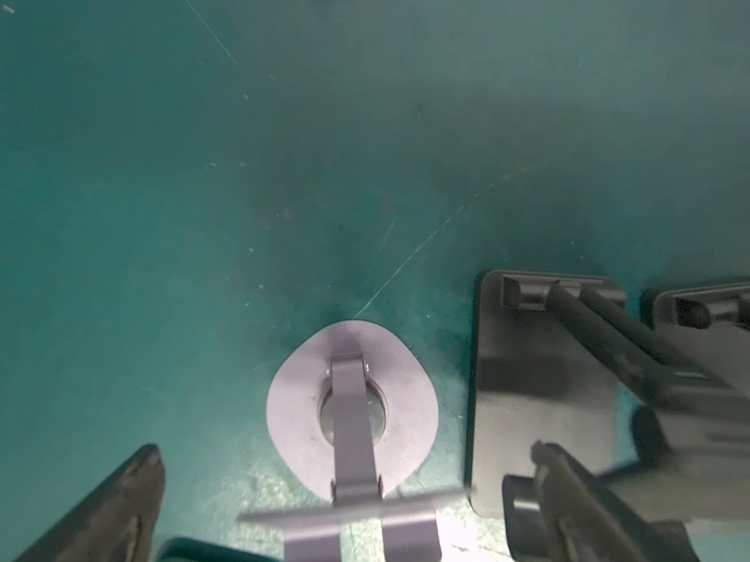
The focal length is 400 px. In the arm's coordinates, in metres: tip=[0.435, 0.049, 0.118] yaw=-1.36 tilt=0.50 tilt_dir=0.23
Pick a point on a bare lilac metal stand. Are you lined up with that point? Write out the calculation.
Bare lilac metal stand: pixel (353, 431)
Going straight down, the gripper lands at: (345, 367)
Offset right in the picture ≈ 0.003 m
Offset up in the picture ≈ -0.019 m
Picture right, in the arm's axes = (cos(yaw), sin(yaw)) = (cos(-1.36), sin(-1.36)) = (0.209, -0.978)
Picture up, in the arm's axes = (-sin(yaw), cos(yaw)) = (0.978, 0.209)
Move = offset right · picture right + offset up · picture up = 0.003 · (0.209, -0.978) + (-0.019) · (0.978, 0.209) = (-0.018, -0.007) m
New position = tip + move = (0.435, 0.049) + (-0.018, -0.007) = (0.417, 0.042) m
Distance to move = √((-0.018)² + (-0.007)²) = 0.019 m
Lined up (within 0.02 m)? 0.019 < 0.02, so yes
